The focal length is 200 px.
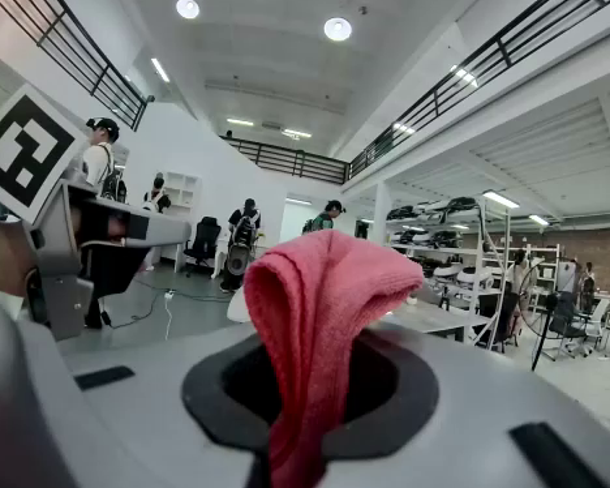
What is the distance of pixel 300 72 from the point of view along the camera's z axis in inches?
176.65

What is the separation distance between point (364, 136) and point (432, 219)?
5032mm

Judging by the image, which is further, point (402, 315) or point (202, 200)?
point (202, 200)

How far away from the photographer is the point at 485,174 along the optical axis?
2217 mm

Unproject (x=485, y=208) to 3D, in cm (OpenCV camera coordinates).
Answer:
(185.2, -31.5, 153.2)

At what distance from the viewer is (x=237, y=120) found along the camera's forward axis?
23.517ft

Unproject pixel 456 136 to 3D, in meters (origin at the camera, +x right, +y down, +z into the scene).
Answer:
(1.754, -1.199, 1.674)

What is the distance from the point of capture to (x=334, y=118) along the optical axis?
251.44 inches

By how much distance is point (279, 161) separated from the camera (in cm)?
555.0

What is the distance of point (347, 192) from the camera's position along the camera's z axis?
5.376 m

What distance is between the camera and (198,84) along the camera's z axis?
510.2 centimetres

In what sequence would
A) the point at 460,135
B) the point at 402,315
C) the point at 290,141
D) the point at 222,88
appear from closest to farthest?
the point at 402,315
the point at 460,135
the point at 222,88
the point at 290,141

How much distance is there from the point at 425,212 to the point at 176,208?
14.594 feet

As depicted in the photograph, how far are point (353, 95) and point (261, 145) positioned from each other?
3386 mm

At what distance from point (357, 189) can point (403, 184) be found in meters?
1.144

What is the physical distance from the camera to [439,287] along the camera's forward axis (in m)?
1.967

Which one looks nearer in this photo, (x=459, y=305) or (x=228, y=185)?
(x=459, y=305)

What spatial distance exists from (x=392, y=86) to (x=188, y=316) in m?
5.676

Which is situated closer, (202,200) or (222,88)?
(202,200)

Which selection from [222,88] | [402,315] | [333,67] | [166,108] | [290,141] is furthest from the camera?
[290,141]

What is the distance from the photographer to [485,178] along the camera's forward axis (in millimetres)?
2629

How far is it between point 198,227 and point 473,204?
4.562 meters

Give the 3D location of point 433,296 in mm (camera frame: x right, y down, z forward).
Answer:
(1384, 612, 1888)
